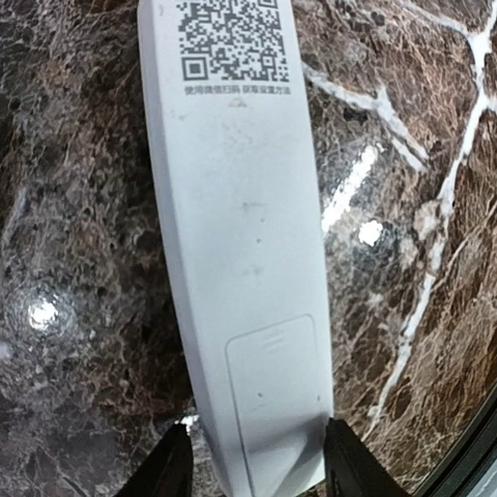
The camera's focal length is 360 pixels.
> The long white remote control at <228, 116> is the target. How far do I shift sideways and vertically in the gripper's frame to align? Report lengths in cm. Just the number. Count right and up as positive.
(-0.7, 8.4)
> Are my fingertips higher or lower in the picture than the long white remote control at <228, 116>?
lower
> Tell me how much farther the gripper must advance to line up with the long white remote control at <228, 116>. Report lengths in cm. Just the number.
1.3
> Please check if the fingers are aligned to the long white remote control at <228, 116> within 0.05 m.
no
